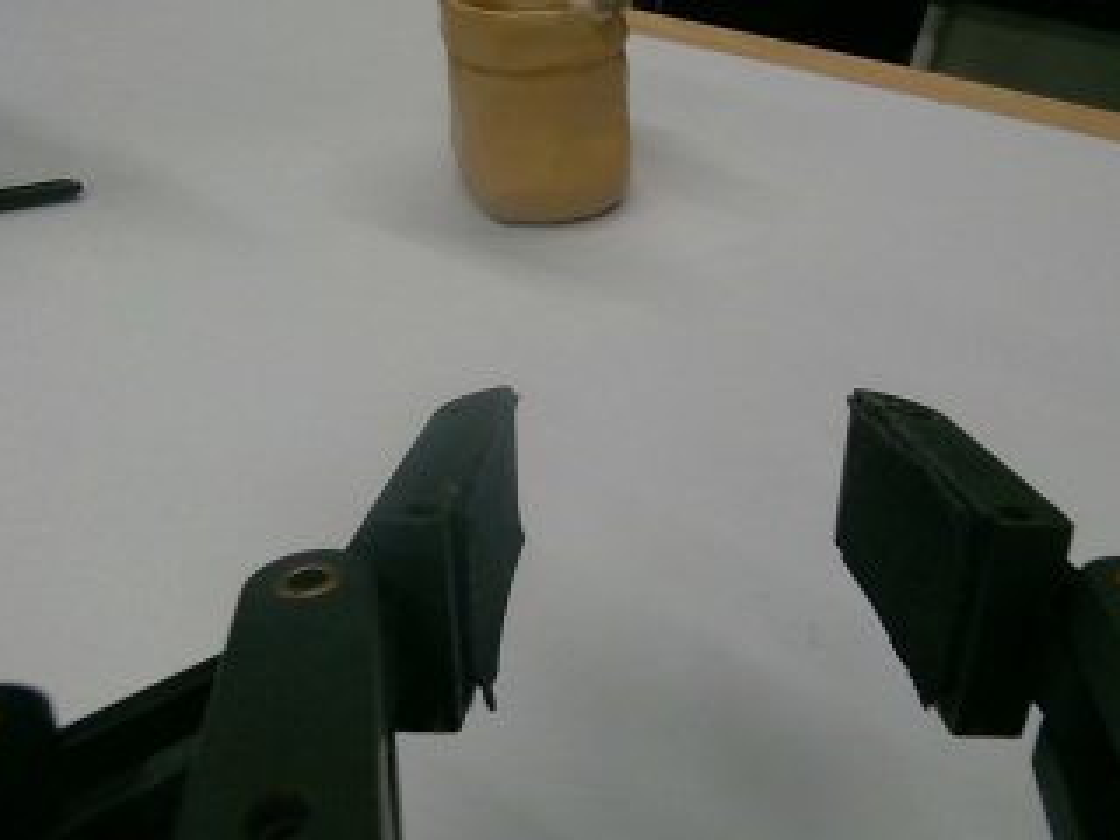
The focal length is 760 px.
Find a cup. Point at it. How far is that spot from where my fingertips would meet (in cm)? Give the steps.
Where the fingertips would meet: at (674, 464), depth ≈ 11.2 cm
Cup: at (540, 110), depth ≈ 26.9 cm
Forward = object depth - fingertip depth = 26.9 - 11.2 = 15.7 cm
Right of the fingertips ≈ -3.5 cm
Down from the fingertips ≈ -11.6 cm
Distance = sqrt(forward^2 + right^2 + down^2) = sqrt(15.7^2 + (-3.5)^2 + (-11.6)^2) = 19.8 cm
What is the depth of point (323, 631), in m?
0.063
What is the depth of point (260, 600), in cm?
6.7
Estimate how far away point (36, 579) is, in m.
0.188
